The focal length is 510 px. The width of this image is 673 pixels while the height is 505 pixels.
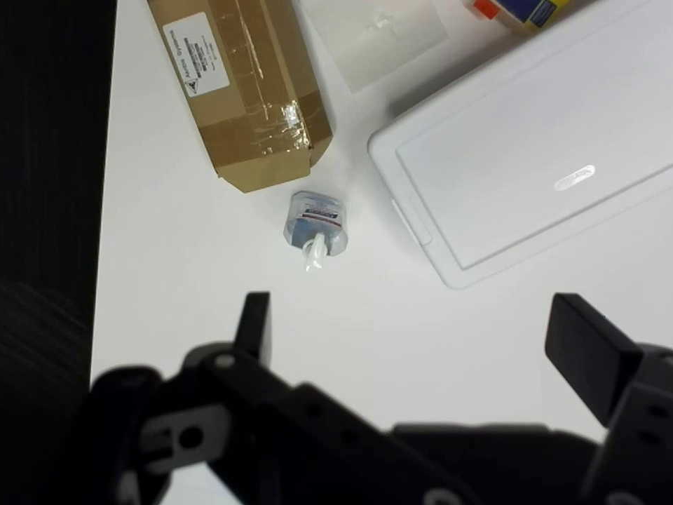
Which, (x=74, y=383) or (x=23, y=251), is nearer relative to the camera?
(x=23, y=251)

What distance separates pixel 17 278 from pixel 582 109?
1.614 meters

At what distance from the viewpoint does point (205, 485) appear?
81.6cm

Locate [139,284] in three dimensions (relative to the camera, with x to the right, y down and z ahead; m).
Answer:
(-0.271, 0.044, 0.695)

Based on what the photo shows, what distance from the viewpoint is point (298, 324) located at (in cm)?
73.4

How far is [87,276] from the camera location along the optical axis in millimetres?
1555

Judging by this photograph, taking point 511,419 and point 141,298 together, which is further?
point 511,419

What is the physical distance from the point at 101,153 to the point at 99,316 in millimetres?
828

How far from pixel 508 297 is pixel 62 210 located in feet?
4.197

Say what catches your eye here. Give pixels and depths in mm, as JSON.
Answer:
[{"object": "lidded tub", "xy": [559, 141], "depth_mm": 520}, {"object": "bottle", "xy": [316, 221], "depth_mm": 567}, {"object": "brown box", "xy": [250, 76], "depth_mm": 545}]

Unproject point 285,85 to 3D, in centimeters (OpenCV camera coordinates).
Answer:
(-5.5, -17.8, 54.7)

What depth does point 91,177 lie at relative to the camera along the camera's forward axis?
141.8cm

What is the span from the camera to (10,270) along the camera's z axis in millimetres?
1529

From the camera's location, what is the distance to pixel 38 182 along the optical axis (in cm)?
142.3

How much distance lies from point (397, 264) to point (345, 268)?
2.83 inches

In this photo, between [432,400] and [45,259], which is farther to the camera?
[45,259]

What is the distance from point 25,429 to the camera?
179.4cm

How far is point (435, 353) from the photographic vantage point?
765 millimetres
